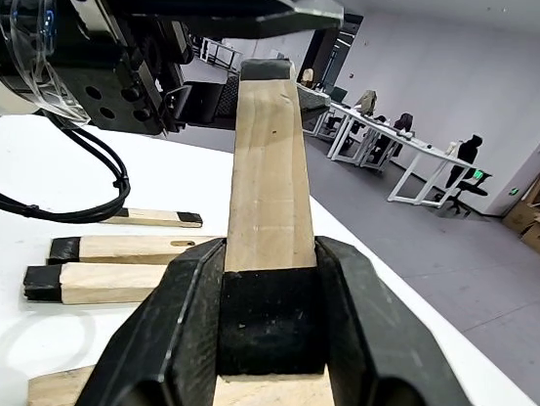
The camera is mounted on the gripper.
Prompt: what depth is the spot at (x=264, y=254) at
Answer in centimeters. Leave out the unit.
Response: 9.7

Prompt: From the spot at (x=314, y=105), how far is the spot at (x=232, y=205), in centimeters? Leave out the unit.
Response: 12.3

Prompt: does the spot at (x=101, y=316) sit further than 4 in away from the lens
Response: yes

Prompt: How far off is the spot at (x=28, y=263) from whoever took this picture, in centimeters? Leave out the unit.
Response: 28.3

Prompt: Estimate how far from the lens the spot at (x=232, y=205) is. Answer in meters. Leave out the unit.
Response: 0.113

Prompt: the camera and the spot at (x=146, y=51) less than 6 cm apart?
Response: no

